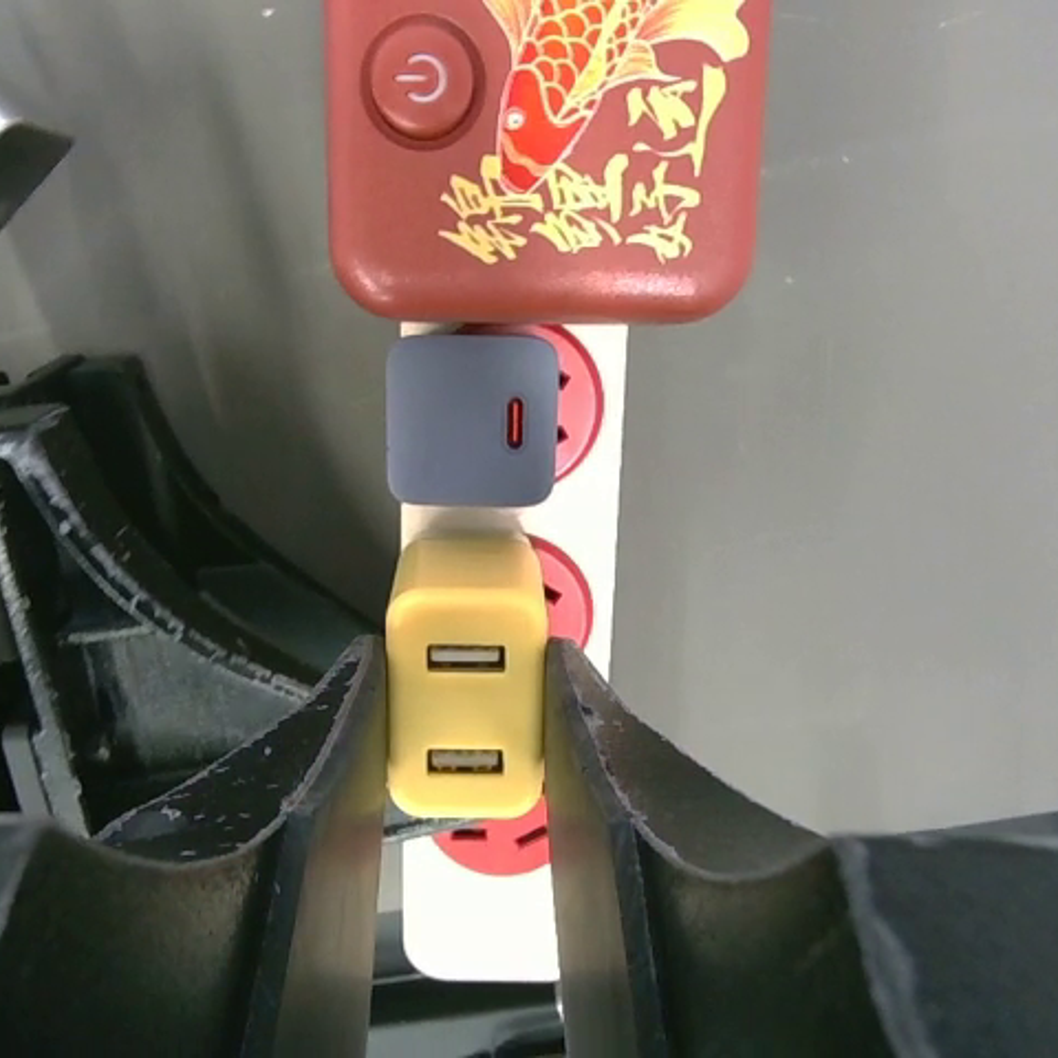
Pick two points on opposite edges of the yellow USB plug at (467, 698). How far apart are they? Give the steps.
True span ≈ 4.5 cm
Edges: (467, 538), (467, 814)
Apparent span = 814 - 538 = 276 px
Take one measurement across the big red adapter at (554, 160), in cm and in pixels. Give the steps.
True span ≈ 5.4 cm
Edges: (329, 160), (759, 160)
Apparent span = 759 - 329 = 430 px
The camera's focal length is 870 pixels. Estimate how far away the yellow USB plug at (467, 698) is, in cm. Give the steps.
Depth = focal length · true span / apparent span = 870 · 4.5 / 276 = 14.2 cm
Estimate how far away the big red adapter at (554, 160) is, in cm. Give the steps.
Depth = focal length · true span / apparent span = 870 · 5.4 / 430 = 10.9 cm
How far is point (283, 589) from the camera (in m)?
0.206
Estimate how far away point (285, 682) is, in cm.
16.5
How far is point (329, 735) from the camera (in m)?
0.098
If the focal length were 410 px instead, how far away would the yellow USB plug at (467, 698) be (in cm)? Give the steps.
Depth = focal length · true span / apparent span = 410 · 4.5 / 276 = 6.7 cm
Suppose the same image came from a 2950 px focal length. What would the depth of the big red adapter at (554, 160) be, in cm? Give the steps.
Depth = focal length · true span / apparent span = 2950 · 5.4 / 430 = 37.0 cm
